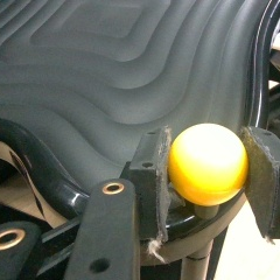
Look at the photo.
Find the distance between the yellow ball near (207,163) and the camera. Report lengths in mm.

Maybe 87 millimeters.

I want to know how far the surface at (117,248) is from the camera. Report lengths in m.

Maybe 0.054 meters.

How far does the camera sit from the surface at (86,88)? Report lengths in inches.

7.5 inches.

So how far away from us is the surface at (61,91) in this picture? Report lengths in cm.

It's about 19.3 centimeters away.

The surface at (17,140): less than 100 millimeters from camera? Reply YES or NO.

NO

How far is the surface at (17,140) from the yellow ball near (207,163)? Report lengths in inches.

Looks like 4.2 inches.

